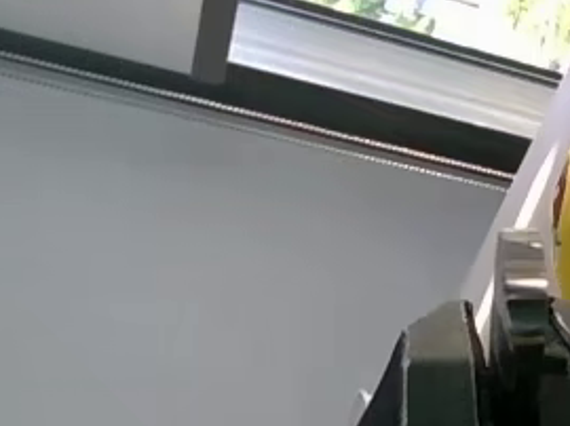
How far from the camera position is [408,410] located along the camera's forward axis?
0.226ft

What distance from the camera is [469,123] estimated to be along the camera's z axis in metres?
0.91

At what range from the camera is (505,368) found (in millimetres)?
76

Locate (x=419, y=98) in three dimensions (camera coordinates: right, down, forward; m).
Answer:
(0.154, -0.131, 0.953)

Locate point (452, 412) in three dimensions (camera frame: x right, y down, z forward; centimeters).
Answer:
(1.4, 1.7, 6.8)

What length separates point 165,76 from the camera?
35.62 inches

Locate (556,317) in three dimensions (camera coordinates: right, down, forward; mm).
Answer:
(28, 11, 83)

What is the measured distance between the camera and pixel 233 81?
2.943ft

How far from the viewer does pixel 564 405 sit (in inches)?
2.69

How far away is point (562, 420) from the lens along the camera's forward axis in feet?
0.22

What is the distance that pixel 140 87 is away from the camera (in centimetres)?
91.2

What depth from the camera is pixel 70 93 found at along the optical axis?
3.055ft
